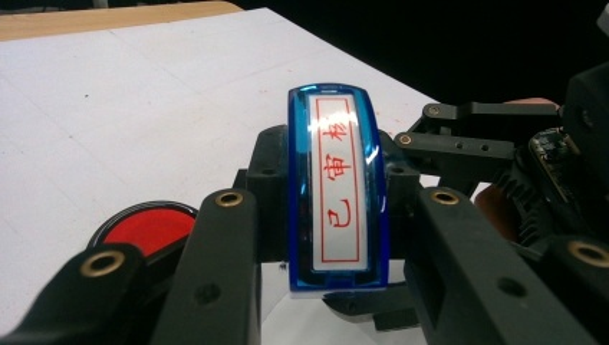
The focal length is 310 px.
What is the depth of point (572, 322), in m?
0.04
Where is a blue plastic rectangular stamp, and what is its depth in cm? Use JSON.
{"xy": [339, 232], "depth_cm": 7.9}
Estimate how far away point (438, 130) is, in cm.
15.0
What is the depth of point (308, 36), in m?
0.51
